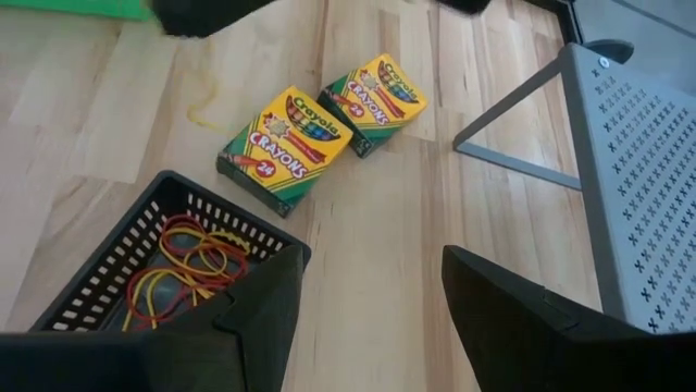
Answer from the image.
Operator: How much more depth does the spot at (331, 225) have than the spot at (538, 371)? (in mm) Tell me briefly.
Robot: It's 255 mm deeper.
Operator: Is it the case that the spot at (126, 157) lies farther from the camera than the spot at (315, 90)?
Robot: no
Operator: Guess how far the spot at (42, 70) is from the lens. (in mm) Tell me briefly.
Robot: I'd estimate 281 mm.
